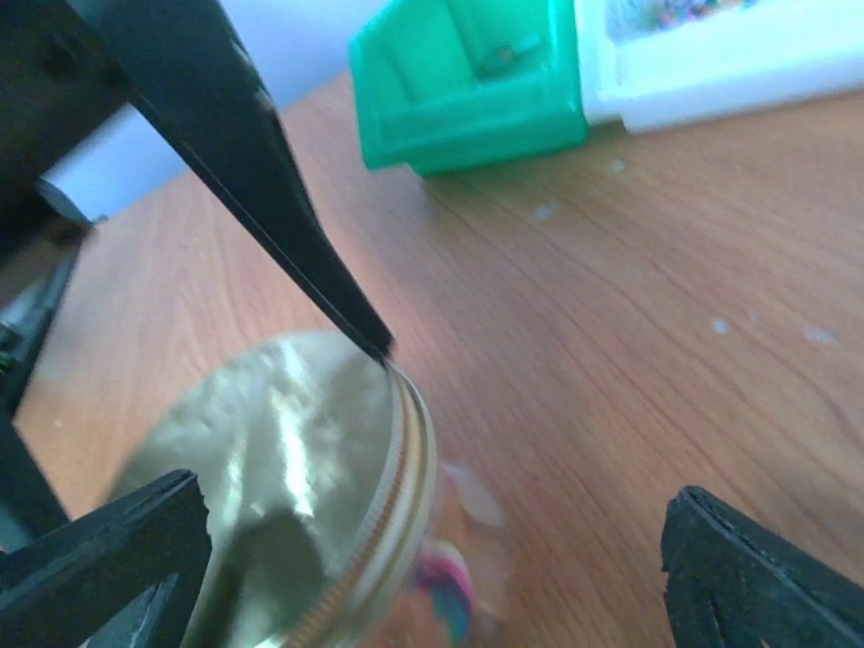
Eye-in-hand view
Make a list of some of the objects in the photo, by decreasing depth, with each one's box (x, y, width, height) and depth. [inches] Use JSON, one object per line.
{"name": "green plastic bin", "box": [350, 0, 237, 176], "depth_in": 13.3}
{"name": "white plastic bin", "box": [575, 0, 289, 132], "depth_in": 7.4}
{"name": "jar with metal lid", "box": [115, 332, 397, 316], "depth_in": 3.6}

